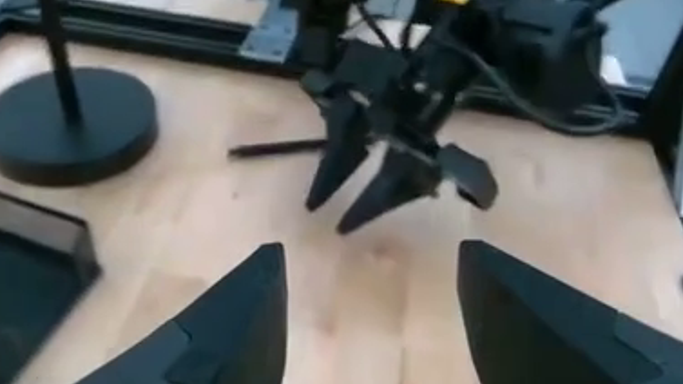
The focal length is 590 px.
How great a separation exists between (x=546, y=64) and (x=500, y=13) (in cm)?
5.1

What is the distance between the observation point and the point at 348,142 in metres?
0.461

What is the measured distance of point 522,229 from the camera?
0.505 meters

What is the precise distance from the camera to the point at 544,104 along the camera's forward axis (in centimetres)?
39.9

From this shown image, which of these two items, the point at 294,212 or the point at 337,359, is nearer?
the point at 337,359

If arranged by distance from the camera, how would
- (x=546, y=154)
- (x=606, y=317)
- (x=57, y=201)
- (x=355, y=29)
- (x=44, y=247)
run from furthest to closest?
(x=355, y=29) > (x=546, y=154) > (x=57, y=201) > (x=44, y=247) > (x=606, y=317)

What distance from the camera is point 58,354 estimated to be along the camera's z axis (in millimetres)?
377

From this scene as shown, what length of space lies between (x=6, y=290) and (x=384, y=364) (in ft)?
0.875

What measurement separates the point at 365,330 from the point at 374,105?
162 mm

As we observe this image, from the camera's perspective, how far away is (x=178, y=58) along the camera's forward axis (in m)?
0.642

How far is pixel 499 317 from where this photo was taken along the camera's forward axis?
0.291 feet

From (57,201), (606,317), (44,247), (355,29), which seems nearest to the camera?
(606,317)

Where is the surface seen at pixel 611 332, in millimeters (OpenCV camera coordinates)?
(32, 16, 71)

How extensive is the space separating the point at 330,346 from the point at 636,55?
2.466 metres

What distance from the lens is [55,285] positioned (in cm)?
41.0

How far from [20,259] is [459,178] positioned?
32.0 cm

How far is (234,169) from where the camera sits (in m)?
0.523

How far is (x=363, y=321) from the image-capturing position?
421 mm

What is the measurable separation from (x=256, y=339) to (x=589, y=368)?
0.130 feet

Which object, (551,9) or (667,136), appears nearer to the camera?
(551,9)

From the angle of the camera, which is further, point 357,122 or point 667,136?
point 667,136

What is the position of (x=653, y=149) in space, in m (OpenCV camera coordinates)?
(0.317, -0.044, 0.609)

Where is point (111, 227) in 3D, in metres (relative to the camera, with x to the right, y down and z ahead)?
(-0.182, 0.028, 0.458)
